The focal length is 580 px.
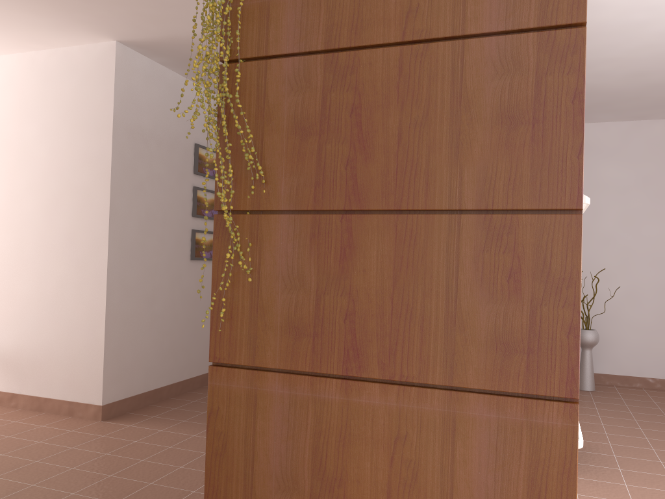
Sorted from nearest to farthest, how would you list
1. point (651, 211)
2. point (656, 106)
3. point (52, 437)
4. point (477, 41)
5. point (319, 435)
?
point (477, 41), point (319, 435), point (52, 437), point (656, 106), point (651, 211)

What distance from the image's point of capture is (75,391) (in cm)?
383

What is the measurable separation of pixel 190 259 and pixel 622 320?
13.1 ft

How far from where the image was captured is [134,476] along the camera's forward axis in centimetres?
282

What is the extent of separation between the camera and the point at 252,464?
4.80 ft

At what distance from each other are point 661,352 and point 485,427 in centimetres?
487

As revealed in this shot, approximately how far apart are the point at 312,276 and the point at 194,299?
11.5 ft

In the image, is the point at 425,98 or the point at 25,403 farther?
the point at 25,403

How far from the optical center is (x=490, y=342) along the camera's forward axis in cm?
127

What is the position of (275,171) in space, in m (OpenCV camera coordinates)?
(-0.14, -0.20, 1.47)

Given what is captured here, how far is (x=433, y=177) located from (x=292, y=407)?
2.16 feet

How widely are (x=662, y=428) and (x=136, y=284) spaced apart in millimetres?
3786

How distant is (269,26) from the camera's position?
4.88 ft

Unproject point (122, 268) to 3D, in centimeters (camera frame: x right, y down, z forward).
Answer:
(-143, 13, 391)

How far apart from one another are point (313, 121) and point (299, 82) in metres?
0.11

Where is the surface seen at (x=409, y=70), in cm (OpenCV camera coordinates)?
(18, -42, 136)

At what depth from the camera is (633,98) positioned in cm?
473

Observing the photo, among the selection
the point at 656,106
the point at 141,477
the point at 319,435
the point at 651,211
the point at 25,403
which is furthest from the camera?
the point at 651,211

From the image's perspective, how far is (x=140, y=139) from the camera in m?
4.06

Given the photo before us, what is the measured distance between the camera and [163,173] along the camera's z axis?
4314 millimetres

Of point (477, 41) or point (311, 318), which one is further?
point (311, 318)

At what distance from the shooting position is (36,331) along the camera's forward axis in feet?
13.0

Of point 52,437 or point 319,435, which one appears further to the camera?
point 52,437
